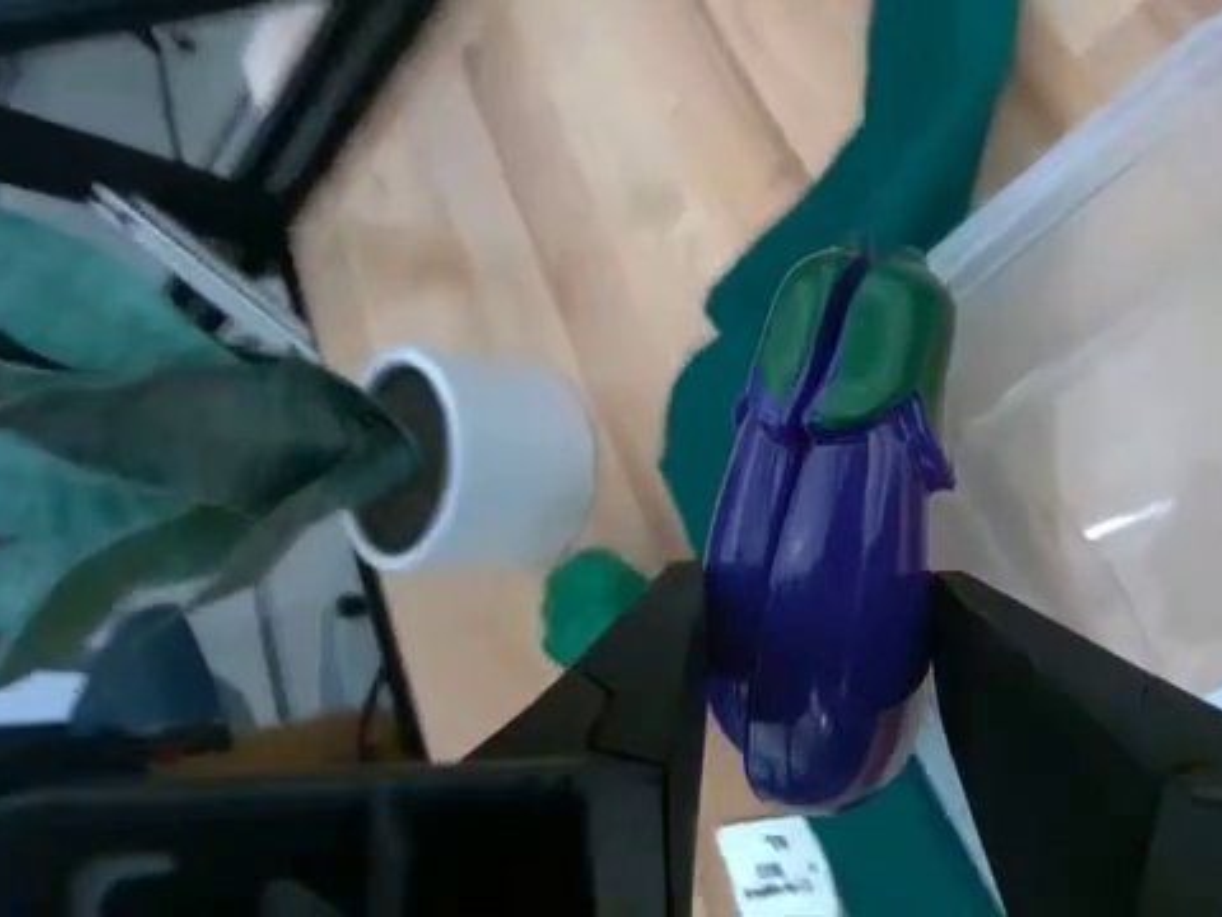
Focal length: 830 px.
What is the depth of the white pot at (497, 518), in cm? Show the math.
Actual size ≈ 8.9 cm
Opposite edges: (460, 566), (487, 362)
Size in pixels = √((487 - 460)² + (566 - 362)²) = 206 px
Depth = focal length · actual size / size in pixels = 830 · 8.9 / 206 = 35.9 cm
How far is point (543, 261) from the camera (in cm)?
41.3
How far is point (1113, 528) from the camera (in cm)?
24.5
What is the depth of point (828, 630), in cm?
9.5
